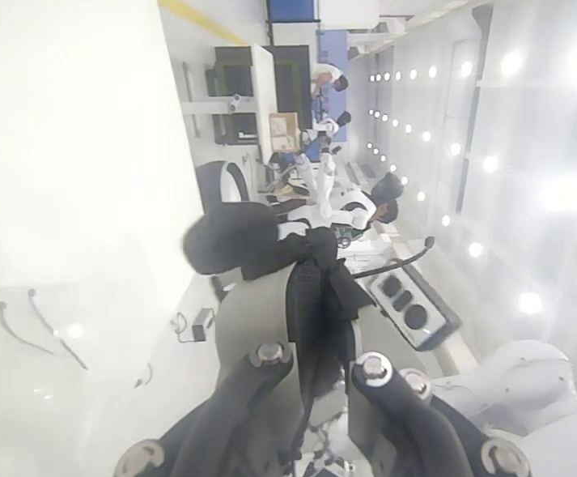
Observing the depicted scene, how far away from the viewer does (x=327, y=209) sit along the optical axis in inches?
100.37

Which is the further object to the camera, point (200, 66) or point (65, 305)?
point (200, 66)

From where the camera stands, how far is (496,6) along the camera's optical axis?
205.44 inches

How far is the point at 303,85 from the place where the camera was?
3.148m

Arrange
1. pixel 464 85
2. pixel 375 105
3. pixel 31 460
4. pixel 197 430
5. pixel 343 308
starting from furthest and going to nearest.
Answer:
pixel 375 105, pixel 464 85, pixel 31 460, pixel 343 308, pixel 197 430

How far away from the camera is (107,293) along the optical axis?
1.306 feet

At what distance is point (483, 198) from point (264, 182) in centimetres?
339.4

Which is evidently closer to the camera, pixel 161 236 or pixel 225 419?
pixel 225 419

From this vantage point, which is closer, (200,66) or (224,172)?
(224,172)

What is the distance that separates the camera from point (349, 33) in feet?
20.157

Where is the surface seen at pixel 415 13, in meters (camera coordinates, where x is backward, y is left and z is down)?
(-6.165, -2.154, -3.649)

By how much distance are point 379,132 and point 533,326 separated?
13.623 feet

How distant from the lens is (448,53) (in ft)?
20.076

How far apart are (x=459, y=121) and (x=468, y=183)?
1076 millimetres

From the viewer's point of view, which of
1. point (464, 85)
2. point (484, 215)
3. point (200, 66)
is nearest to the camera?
point (200, 66)

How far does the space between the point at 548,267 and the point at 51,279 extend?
517.4 cm

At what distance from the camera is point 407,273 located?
250 millimetres

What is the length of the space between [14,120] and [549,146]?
5.314 meters

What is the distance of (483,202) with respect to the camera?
533.0 cm

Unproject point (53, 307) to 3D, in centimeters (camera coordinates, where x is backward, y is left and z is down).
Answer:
(-32.4, 19.3, 6.1)

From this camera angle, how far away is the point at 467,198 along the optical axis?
5.684m

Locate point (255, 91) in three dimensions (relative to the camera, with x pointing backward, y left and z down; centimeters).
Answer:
(-200.6, 15.0, -74.1)

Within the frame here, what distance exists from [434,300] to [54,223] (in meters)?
0.318
